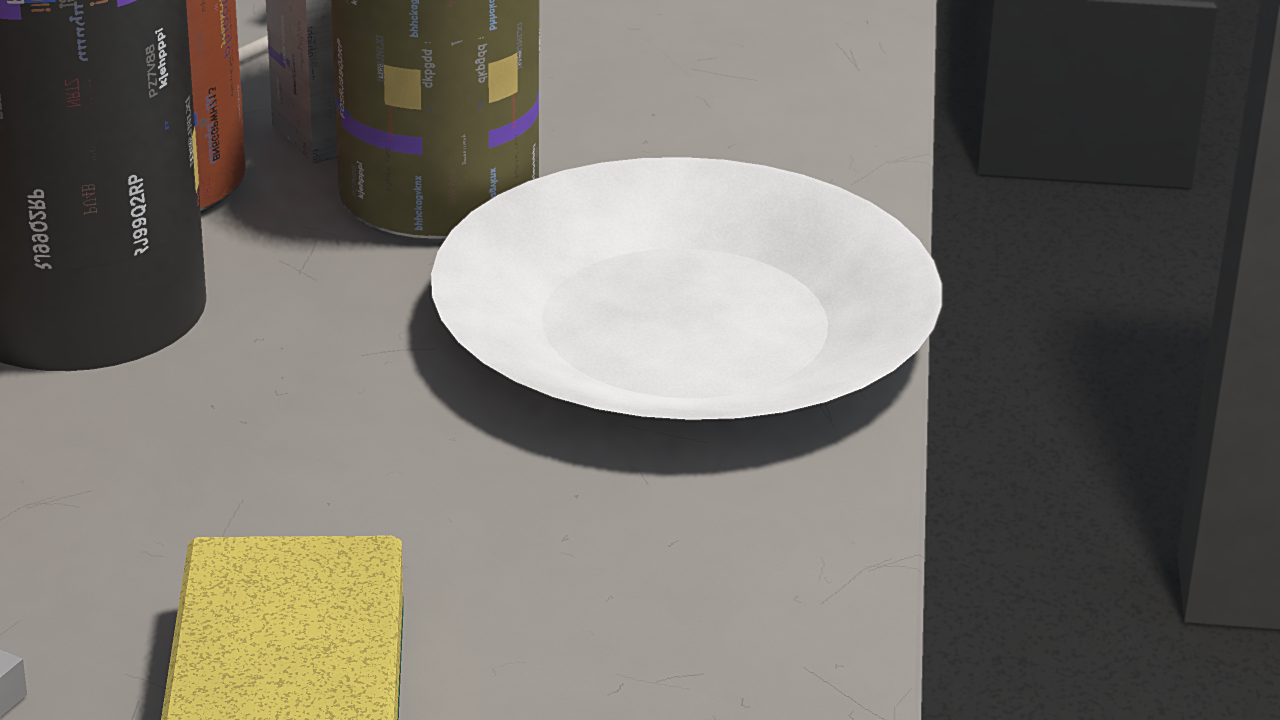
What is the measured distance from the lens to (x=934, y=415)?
104.91 inches

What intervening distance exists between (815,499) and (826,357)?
7.5 centimetres

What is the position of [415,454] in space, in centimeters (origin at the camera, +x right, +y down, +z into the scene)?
(-7.2, 3.0, 92.5)

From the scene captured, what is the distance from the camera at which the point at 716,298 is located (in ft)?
3.293

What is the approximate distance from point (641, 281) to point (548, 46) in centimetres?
19.8

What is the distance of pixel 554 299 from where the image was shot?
39.40 inches

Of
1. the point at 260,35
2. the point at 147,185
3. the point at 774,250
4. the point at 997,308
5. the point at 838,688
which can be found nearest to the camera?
the point at 838,688

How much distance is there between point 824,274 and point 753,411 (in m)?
0.114

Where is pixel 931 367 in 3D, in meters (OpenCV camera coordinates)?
(0.278, 0.007, 2.735)

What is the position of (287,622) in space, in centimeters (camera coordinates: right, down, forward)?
(-9.9, 7.4, 80.7)

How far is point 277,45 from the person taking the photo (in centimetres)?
108.7

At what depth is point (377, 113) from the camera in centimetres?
101.4

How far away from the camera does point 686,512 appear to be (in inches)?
35.48

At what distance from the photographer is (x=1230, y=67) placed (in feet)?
10.801

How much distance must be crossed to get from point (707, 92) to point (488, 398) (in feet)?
0.784

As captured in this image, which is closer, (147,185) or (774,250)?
(147,185)

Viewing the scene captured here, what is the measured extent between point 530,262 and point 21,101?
0.194 metres

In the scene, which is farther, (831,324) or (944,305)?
(944,305)

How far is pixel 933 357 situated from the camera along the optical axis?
2.750 metres

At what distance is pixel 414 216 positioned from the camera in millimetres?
1031

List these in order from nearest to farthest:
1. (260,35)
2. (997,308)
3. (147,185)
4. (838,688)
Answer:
(838,688) → (147,185) → (260,35) → (997,308)

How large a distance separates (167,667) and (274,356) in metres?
0.169
